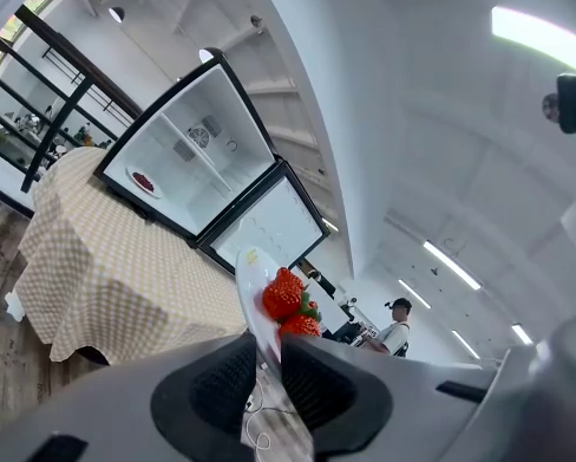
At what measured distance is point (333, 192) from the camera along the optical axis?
276.4cm

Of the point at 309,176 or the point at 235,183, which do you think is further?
the point at 309,176

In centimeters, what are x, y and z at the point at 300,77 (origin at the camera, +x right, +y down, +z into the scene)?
(14.5, -137.0, 134.2)

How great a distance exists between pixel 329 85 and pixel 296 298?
2.00m

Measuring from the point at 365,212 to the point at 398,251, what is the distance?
2.21 m

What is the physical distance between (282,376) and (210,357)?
54 millimetres

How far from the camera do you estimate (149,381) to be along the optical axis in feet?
0.13

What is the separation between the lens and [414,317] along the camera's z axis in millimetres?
4506

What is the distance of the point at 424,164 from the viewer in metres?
2.60

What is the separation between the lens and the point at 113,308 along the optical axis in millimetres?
241

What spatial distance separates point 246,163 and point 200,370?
0.75 meters

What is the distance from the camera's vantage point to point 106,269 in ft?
0.74

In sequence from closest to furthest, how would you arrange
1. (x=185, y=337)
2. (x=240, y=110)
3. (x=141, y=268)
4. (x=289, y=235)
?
(x=141, y=268)
(x=185, y=337)
(x=240, y=110)
(x=289, y=235)

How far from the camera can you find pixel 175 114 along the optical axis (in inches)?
19.90

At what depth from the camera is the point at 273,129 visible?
182.81 inches

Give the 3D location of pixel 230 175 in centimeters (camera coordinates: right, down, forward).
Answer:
(-23.5, -23.6, 70.8)

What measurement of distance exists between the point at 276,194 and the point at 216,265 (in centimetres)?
38.1

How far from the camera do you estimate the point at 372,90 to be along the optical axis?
177.1 cm

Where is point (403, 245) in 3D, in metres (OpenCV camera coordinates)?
(2.995, 0.333, 4.304)

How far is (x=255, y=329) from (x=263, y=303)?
1.15 inches

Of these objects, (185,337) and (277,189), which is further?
(277,189)

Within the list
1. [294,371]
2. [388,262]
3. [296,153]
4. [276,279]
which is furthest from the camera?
[388,262]
